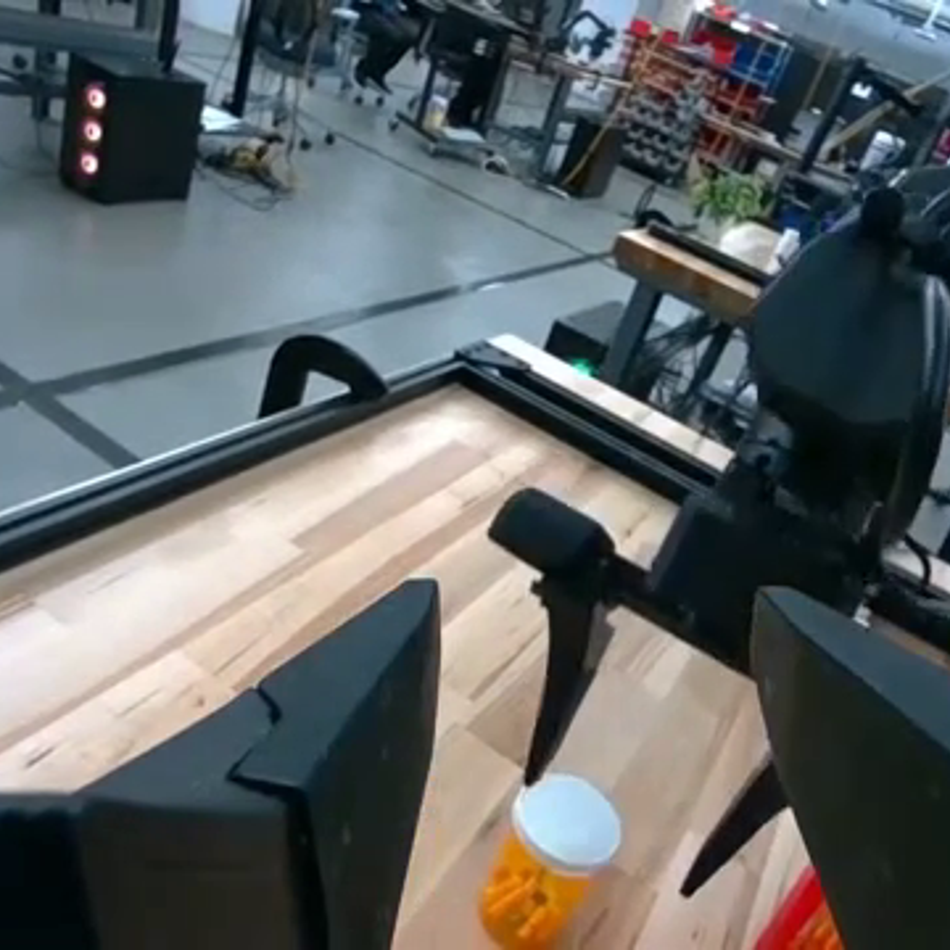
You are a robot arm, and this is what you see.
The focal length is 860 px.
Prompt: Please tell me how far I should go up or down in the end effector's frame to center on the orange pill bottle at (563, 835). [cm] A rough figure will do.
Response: down: 19

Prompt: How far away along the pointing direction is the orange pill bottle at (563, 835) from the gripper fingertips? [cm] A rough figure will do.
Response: 17

